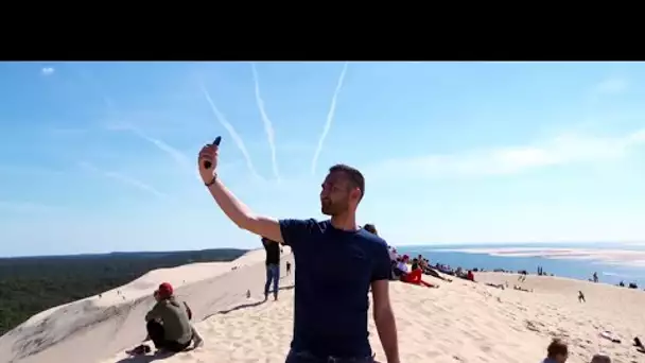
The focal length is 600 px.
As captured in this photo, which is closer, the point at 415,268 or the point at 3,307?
the point at 415,268

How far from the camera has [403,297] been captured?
1304 centimetres

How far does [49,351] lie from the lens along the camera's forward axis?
21375mm

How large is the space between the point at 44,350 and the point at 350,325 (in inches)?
871

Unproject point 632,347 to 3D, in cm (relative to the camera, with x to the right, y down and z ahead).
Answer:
(722, 386, 1387)

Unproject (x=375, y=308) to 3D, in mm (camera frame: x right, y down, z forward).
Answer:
(304, 733, 3447)

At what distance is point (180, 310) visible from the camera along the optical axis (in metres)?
8.35

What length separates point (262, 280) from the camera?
2789 centimetres

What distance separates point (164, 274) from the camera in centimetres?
4597

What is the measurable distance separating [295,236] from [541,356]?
888 centimetres

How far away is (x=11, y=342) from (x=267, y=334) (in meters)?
22.0

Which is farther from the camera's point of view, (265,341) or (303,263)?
(265,341)

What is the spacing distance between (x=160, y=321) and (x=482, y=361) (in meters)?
4.99

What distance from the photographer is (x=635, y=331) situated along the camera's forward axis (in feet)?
59.0

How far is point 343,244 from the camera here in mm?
3158

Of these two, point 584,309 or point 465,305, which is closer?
point 465,305

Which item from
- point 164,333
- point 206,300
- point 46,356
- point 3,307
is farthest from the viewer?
point 3,307

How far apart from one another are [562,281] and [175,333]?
38.3 m

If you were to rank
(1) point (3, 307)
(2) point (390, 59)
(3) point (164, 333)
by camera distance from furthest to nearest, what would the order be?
1. (1) point (3, 307)
2. (3) point (164, 333)
3. (2) point (390, 59)

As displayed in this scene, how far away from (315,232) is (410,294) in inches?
423

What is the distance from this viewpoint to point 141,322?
77.2 feet

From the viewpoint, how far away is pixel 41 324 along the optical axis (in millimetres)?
28547

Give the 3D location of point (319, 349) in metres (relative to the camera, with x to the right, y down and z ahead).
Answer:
(-0.01, 0.88, 3.10)
